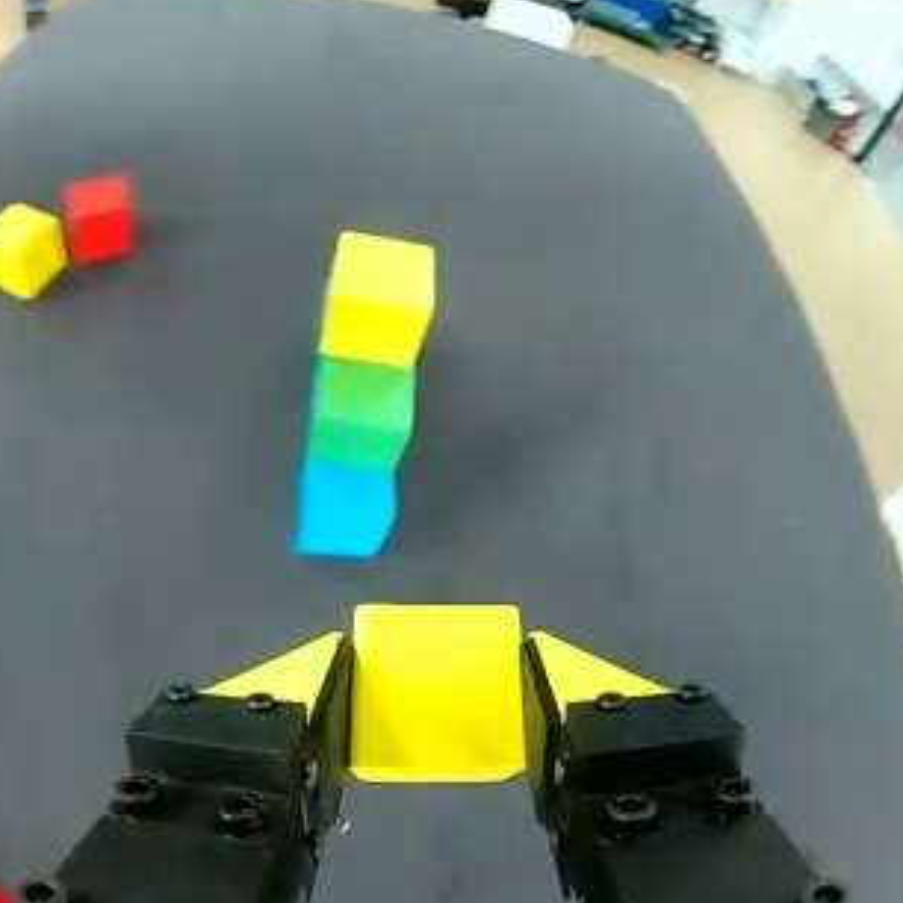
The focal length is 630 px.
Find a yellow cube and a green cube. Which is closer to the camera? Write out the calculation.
Yellow cube: at (22, 243), depth ≈ 22.4 cm
Green cube: at (364, 399), depth ≈ 19.6 cm
Depths: 19.6 < 22.4
Closer to the camera: green cube
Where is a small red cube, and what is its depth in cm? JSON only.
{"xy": [101, 216], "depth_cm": 25.2}
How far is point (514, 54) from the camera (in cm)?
55.9
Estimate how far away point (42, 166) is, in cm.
29.5
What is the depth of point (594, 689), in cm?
8.1
